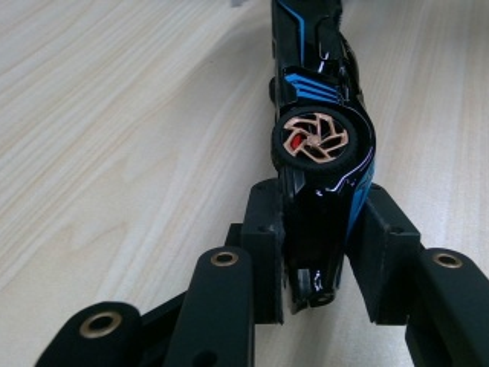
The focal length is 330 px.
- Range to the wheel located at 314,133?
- 8.5 centimeters
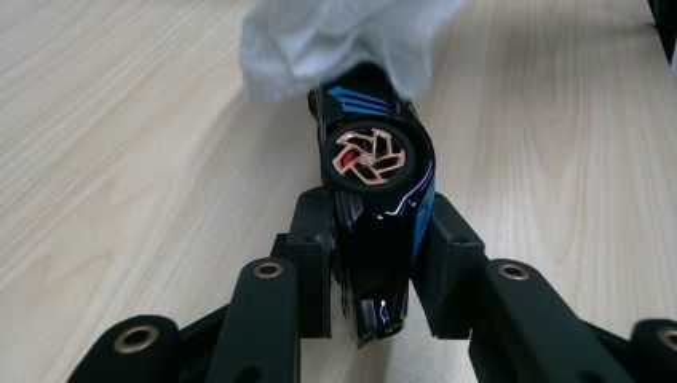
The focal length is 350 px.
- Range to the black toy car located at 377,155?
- 8.4 centimeters
